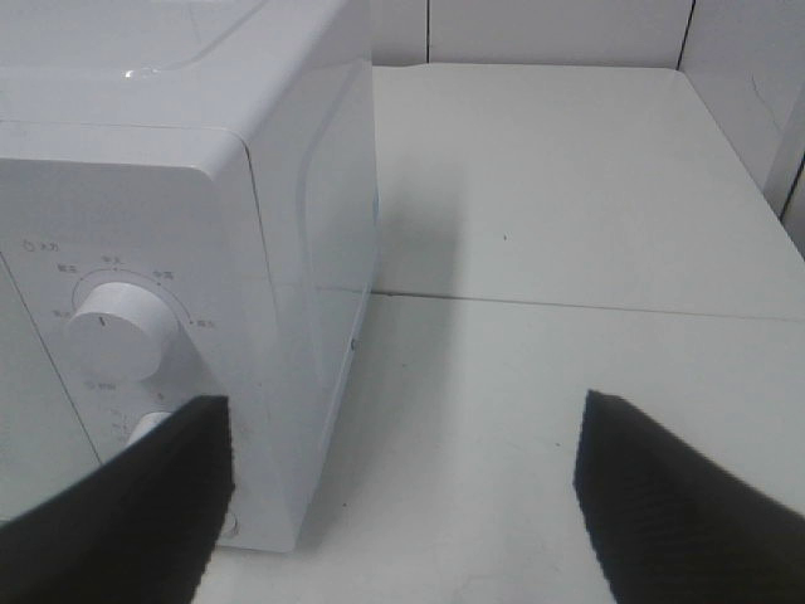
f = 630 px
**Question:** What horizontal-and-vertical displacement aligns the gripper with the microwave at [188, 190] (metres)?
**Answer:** Move the gripper 0.073 metres to the left and 0.022 metres up.

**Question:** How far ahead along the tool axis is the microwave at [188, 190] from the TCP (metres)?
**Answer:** Roughly 0.118 metres.

